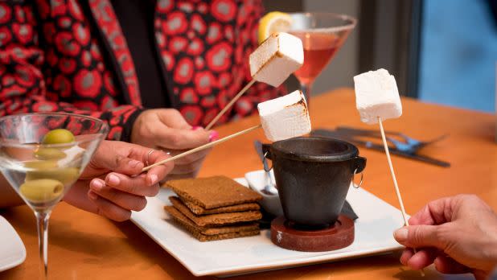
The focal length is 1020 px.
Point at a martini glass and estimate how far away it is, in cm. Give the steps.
Position in the image: (318, 42)
Edges: (307, 104), (329, 13)
Size in the image = sqrt((329 - 307)^2 + (104 - 13)^2) = 94 px
Physical size: about 13.5 cm
Distance from the camera = focal length * physical size / size in the image = 1020 * 13.5 / 94 = 146.5 cm
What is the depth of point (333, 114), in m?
1.740
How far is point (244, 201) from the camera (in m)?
1.120
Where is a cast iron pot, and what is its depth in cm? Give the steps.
Position in the image: (314, 178)
Edges: (309, 228), (318, 137)
Size in the image = sqrt((318 - 309)^2 + (228 - 137)^2) = 91 px
Physical size: about 9.6 cm
Distance from the camera = focal length * physical size / size in the image = 1020 * 9.6 / 91 = 107.6 cm
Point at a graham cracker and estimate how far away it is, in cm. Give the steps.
Position in the image: (213, 191)
Edges: (166, 184), (261, 197)
Size in the image = sqrt((261 - 166)^2 + (197 - 184)^2) = 96 px
Physical size: about 10.8 cm
Distance from the camera = focal length * physical size / size in the image = 1020 * 10.8 / 96 = 114.8 cm
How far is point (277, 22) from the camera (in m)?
1.468
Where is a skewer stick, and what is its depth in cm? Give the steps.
Position in the image: (394, 179)
Edges: (378, 117), (423, 276)
Size in the image = sqrt((423 - 378)^2 + (276 - 117)^2) = 165 px
Physical size: about 16.9 cm
Distance from the camera = focal length * physical size / size in the image = 1020 * 16.9 / 165 = 104.5 cm
